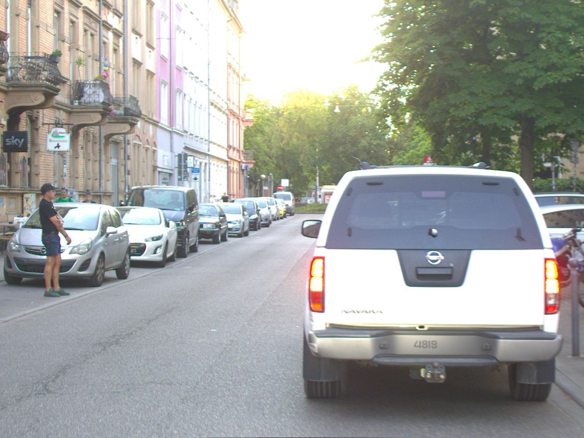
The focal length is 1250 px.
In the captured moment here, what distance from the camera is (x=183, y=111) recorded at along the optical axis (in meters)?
65.8

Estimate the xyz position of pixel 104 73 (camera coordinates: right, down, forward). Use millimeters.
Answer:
(-6963, -5349, 46302)

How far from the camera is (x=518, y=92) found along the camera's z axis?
31.1 metres

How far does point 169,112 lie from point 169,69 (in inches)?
83.8

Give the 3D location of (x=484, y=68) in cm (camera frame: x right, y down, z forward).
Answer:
(477, -372, 3104)

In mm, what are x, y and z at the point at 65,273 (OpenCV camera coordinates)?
(-3618, 866, 19969)

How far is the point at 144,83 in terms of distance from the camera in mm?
53802

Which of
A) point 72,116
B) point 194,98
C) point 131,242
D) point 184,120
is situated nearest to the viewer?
point 131,242

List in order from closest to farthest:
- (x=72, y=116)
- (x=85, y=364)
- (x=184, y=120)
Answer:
(x=85, y=364), (x=72, y=116), (x=184, y=120)

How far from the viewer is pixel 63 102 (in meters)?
35.2

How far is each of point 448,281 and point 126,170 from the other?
43.6 metres

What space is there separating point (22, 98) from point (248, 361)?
932 inches

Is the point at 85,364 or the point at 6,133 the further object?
the point at 6,133

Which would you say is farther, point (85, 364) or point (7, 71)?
point (7, 71)

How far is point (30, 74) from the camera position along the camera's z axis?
116 feet

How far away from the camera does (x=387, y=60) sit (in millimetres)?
27004

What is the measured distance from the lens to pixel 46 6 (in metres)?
37.4

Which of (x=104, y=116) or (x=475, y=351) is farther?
(x=104, y=116)

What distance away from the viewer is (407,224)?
9233 millimetres

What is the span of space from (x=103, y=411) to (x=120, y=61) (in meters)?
40.8

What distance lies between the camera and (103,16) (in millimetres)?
45550

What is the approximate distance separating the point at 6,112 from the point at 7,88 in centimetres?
68

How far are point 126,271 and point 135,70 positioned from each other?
26.6 meters
